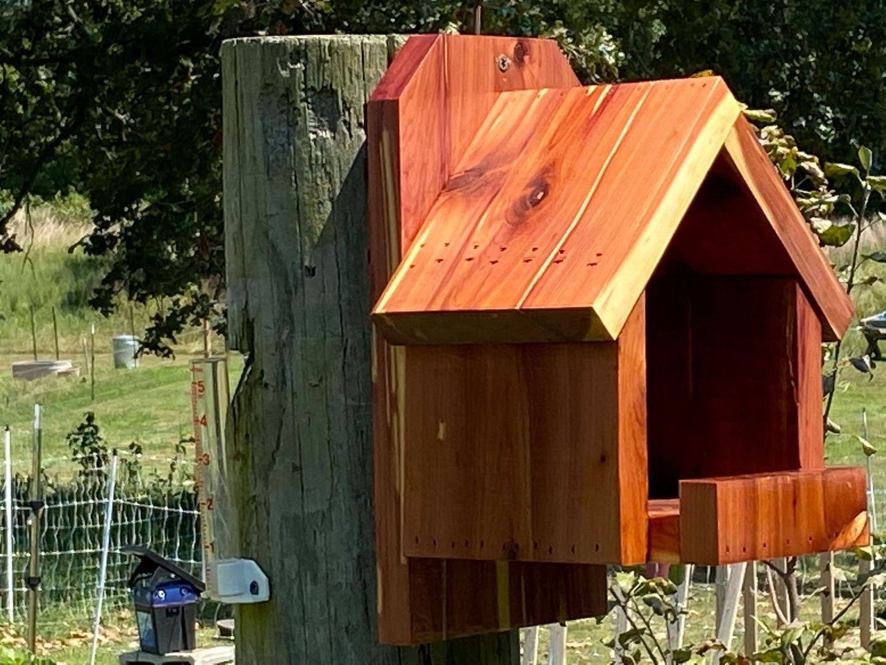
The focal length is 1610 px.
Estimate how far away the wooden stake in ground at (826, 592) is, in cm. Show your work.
Endpoints: (827, 552), (827, 623)
Physical size: about 21.2 cm
Apparent size = 623 - 552 = 71 px
Distance from the camera = focal length * physical size / apparent size = 1610 * 21.2 / 71 = 480.7 cm
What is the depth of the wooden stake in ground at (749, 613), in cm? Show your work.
Endpoints: (749, 561), (750, 655)
Physical size: about 28.3 cm
Apparent size = sqrt((750 - 749)^2 + (655 - 561)^2) = 94 px
Distance from the camera = focal length * physical size / apparent size = 1610 * 28.3 / 94 = 484.7 cm
